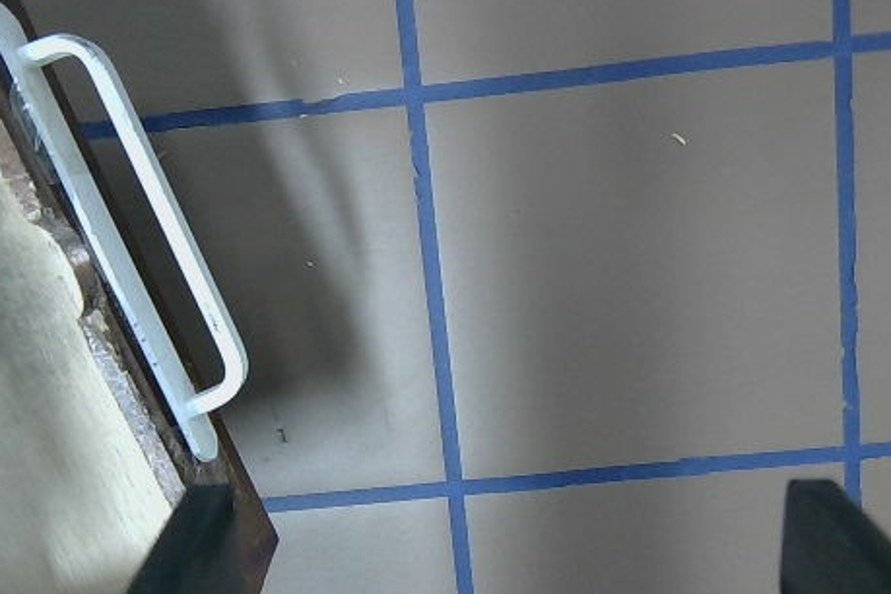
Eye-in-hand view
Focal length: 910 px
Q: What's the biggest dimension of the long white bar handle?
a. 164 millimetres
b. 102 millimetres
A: a
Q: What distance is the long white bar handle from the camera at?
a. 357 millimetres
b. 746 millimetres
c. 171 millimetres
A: a
